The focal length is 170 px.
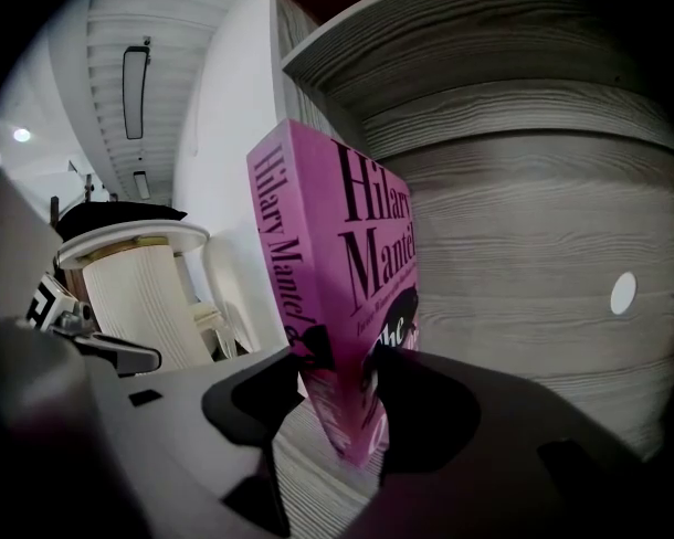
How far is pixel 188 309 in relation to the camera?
40.6 cm

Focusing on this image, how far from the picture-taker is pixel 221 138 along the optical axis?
1.431ft

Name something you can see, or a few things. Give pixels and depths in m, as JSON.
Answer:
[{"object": "pink book", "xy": [344, 251], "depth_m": 0.076}]

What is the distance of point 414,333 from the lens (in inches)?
7.33

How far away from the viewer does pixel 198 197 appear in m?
0.777

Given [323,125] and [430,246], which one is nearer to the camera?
[323,125]

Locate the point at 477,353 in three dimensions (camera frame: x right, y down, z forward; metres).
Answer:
(0.177, 0.107, 0.161)

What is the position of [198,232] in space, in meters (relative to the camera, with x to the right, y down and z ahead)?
(-0.498, -0.132, 0.494)

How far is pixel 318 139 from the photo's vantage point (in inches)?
2.48

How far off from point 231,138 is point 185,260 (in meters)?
1.568

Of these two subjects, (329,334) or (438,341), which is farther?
(438,341)

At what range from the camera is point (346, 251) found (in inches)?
3.02

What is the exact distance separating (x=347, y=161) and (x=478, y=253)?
0.160 meters

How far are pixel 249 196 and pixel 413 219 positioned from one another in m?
0.404

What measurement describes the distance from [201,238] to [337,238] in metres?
0.782

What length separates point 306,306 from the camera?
70 millimetres

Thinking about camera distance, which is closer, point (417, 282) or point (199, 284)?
point (417, 282)

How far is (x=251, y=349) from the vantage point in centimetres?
80.3
